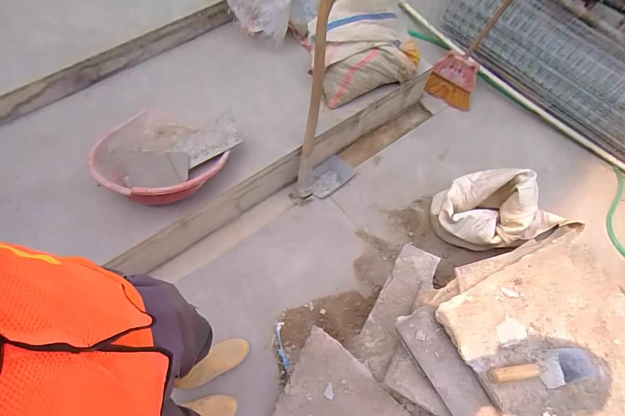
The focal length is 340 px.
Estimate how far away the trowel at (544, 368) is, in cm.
84.6
